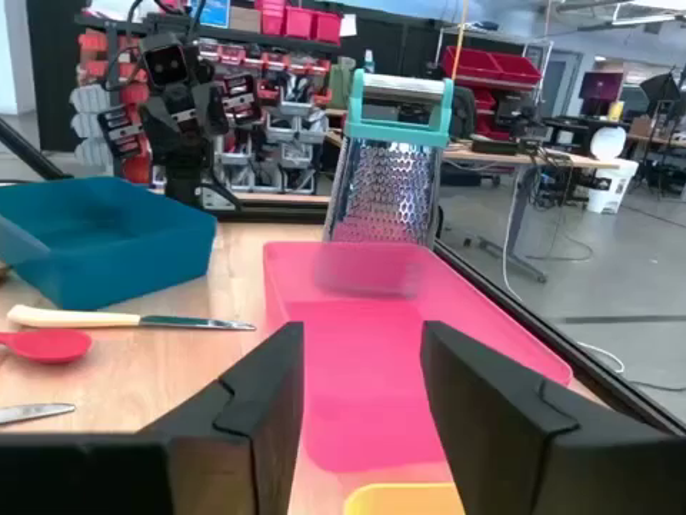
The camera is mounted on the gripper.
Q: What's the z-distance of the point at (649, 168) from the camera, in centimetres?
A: 515.0
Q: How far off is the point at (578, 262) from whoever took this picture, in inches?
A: 125.1
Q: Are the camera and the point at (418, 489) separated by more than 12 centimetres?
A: yes
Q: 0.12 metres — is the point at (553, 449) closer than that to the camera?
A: yes
